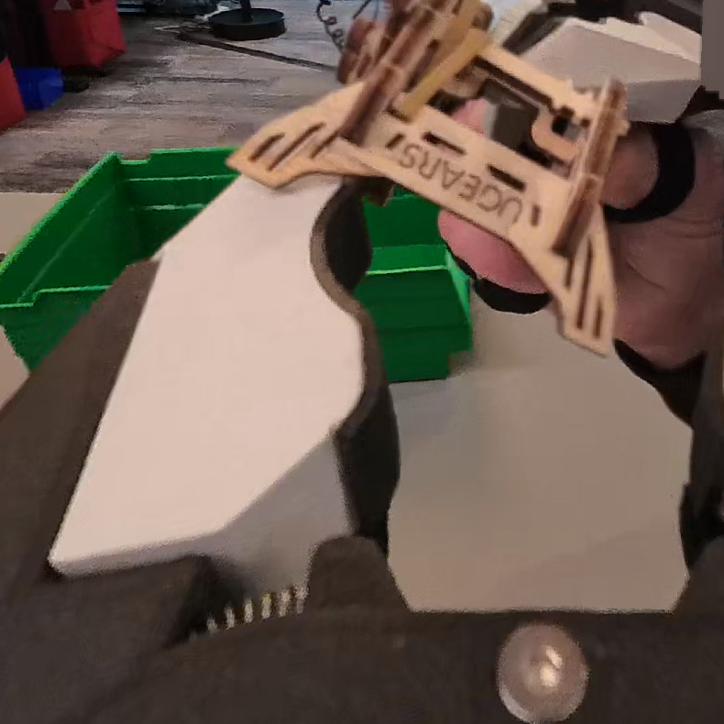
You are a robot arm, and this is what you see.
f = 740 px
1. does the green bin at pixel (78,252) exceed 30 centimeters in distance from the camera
yes
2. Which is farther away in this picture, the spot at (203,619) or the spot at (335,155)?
the spot at (335,155)
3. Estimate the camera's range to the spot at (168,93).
309.5 centimeters
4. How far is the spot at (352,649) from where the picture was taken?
5.9 centimeters
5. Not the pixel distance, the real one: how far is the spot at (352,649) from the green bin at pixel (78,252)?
60.3 centimeters
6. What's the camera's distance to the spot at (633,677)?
5.3 centimeters
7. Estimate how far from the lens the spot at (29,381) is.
8.8 centimeters
